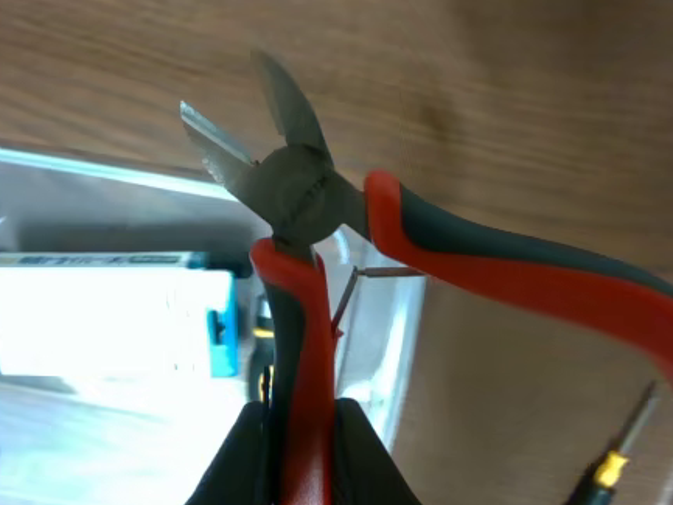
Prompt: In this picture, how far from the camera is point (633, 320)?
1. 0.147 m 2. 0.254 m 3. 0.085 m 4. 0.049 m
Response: 3

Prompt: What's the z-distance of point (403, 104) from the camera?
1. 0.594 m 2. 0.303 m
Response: 2

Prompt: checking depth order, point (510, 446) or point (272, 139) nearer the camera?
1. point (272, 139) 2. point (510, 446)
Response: 1

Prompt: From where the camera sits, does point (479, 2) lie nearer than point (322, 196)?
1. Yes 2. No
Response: 2

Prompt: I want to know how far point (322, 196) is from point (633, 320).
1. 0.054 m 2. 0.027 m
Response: 1

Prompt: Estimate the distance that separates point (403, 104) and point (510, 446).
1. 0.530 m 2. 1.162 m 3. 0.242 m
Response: 3

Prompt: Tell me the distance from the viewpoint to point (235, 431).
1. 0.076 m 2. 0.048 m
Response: 1

